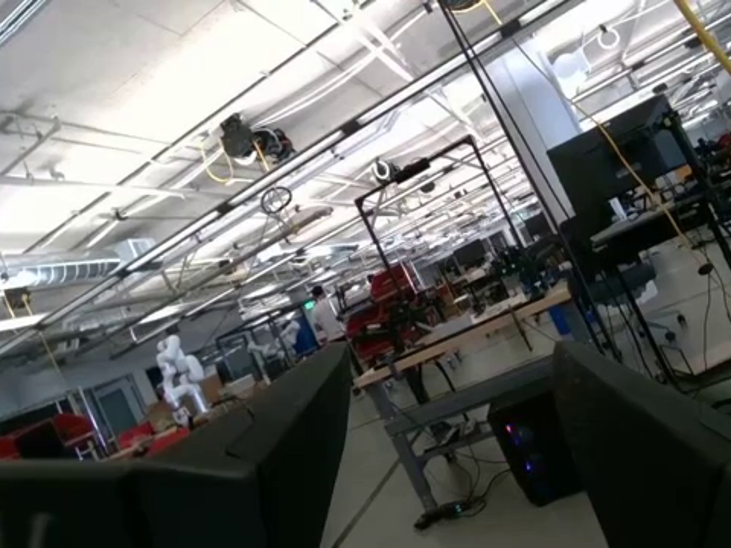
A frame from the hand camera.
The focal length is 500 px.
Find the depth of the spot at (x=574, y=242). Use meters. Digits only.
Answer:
2.50
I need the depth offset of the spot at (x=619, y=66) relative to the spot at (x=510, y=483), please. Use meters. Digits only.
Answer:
1.87
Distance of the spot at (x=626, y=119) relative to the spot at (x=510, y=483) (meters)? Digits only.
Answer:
1.97
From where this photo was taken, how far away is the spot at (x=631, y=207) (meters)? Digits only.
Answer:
2.37
